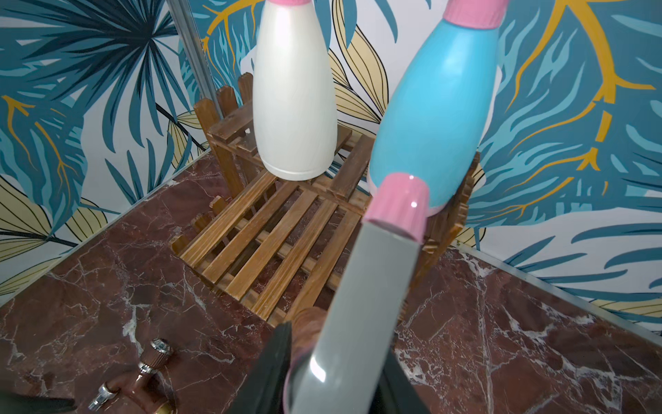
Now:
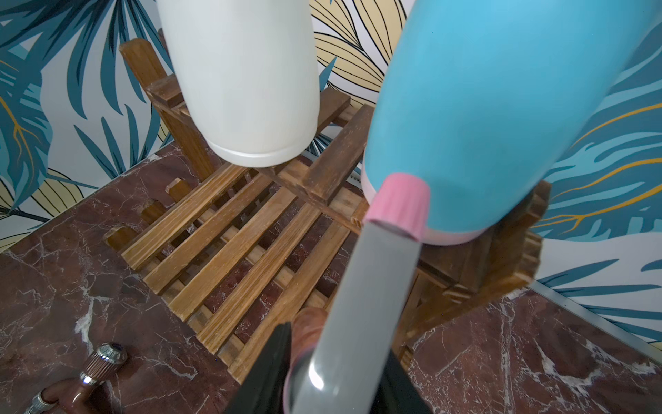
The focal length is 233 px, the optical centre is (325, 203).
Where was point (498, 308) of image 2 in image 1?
[473, 284]
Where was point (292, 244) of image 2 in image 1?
[312, 239]
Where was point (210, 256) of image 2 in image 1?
[249, 254]
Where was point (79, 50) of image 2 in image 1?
[113, 97]
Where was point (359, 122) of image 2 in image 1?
[360, 147]
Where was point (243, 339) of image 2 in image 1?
[284, 310]
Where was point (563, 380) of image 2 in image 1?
[526, 334]
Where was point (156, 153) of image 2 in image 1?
[174, 179]
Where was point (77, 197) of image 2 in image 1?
[102, 222]
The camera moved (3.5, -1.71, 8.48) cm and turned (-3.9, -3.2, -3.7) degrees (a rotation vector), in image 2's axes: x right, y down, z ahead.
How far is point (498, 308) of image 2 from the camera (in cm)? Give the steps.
Same point in image 1: (473, 284)
Lens distortion: small, but non-square pixels can throw off triangulation
Estimated depth ≈ 37.5 cm
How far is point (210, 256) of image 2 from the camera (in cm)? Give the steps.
Same point in image 1: (249, 254)
Lens distortion: small
Without the rotation = (249, 254) rotated by (3.9, 3.2, 3.7) degrees = (261, 232)
Shift in x = 261 − 210 = 51 px
Pixels from centre = 261 − 325 = -64 px
Depth = (focal length × move right − pixels from centre × move ahead) ÷ shift = (233 × 3.5 − (-64) × 8.48) ÷ 51 = (815.5 − (-542.72)) ÷ 51 = 1358.22 ÷ 51 = 26.6 cm
